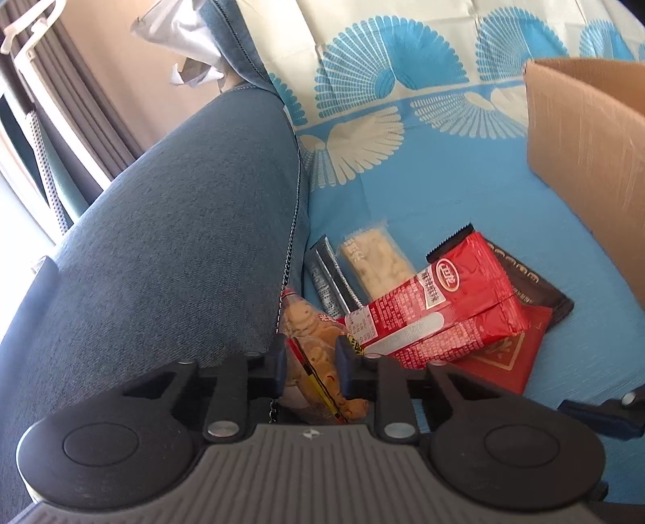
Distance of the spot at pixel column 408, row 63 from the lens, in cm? The depth is 39.5 cm.
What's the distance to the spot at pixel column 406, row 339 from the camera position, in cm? About 16.4 cm from the camera.
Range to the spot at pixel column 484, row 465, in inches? That's 1.7 in.
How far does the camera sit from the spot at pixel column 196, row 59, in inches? Around 17.1 in.
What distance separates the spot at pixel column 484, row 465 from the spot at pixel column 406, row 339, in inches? ~4.8 in
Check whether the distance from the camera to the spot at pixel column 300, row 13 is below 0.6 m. yes
